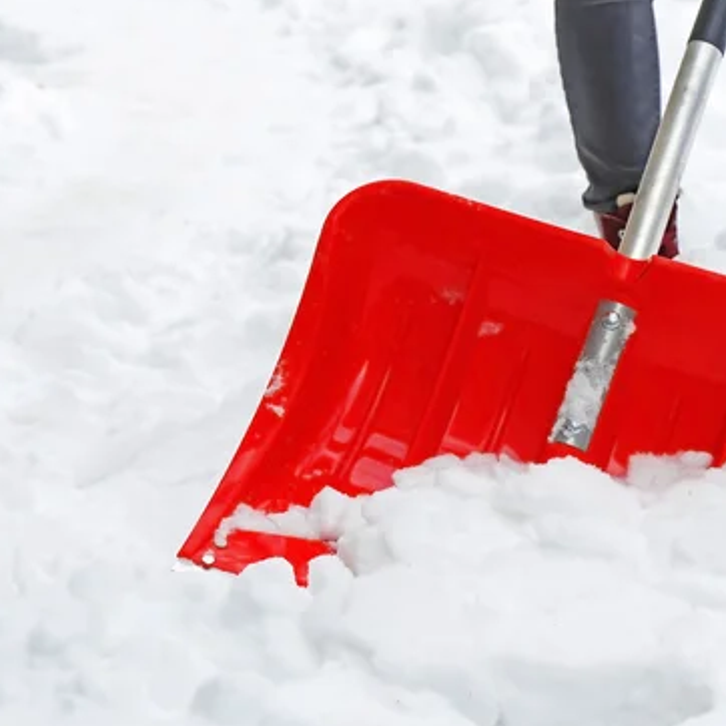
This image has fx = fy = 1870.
The red plastic shovel blade located at (512, 349) has a depth from the camera of 4.8 feet.
The red plastic shovel blade located at (512, 349) lies at a distance from the spot at (55, 155) of about 2.4 feet.
From the camera, the spot at (9, 193) is more distant than the metal shaft located at (670, 151) by 1.5 feet.
The photo places the metal reinforcement strip on blade located at (594, 374) at a depth of 4.6 feet.
The range from the camera to the spot at (5, 51) is 7.0 feet.
From where the picture was taken, the spot at (53, 464) is about 4.9 feet away.
Seen from the camera, the spot at (55, 155) lies at a depth of 6.4 feet.
